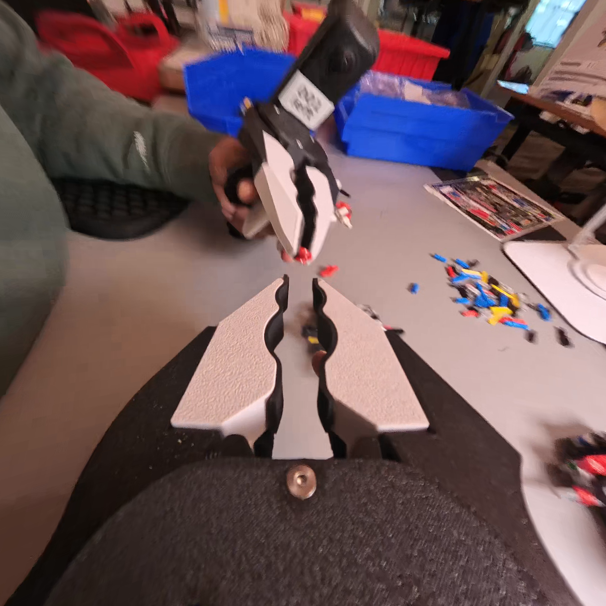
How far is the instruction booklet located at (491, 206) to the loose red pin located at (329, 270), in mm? about 368 millimetres
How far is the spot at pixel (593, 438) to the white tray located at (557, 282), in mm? about 222 millimetres
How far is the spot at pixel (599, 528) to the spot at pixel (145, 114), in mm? about 521 millimetres
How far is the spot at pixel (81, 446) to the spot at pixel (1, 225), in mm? about 167 millimetres
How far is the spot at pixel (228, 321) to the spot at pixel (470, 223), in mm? about 439 millimetres
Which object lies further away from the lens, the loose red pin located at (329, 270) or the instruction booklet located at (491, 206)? the instruction booklet
